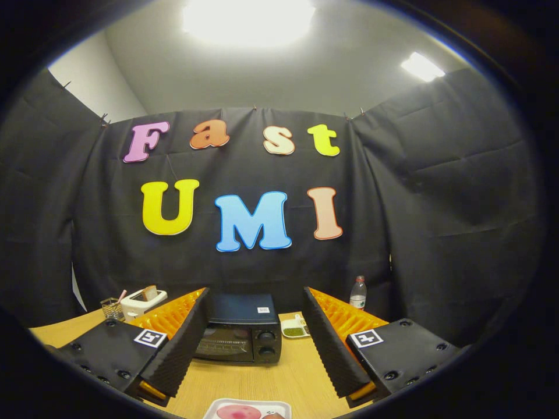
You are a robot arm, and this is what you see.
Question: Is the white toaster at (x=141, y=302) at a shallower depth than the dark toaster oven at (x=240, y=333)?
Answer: No

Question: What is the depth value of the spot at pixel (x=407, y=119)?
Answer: That's 71.0 cm.

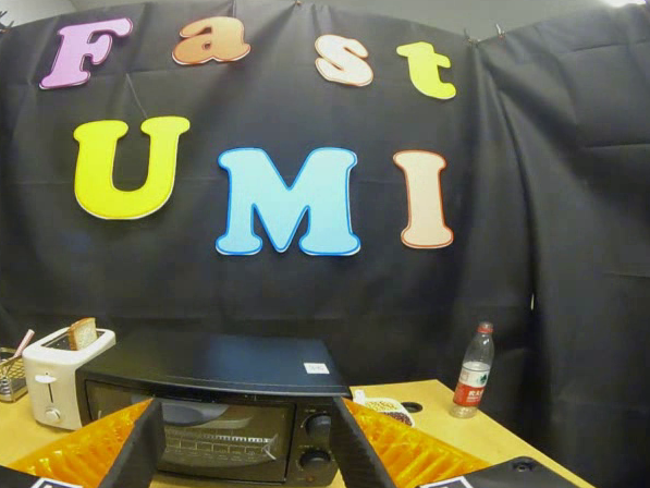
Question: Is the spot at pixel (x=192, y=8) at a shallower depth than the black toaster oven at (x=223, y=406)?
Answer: No

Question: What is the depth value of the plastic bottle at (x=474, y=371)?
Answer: That's 58.3 cm.

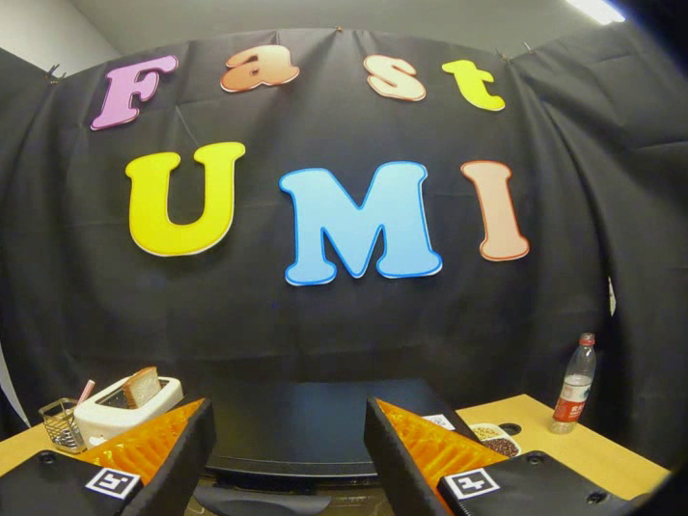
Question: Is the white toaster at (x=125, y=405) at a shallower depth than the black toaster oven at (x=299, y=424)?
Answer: No

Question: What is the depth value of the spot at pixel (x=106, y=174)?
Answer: That's 65.3 cm.

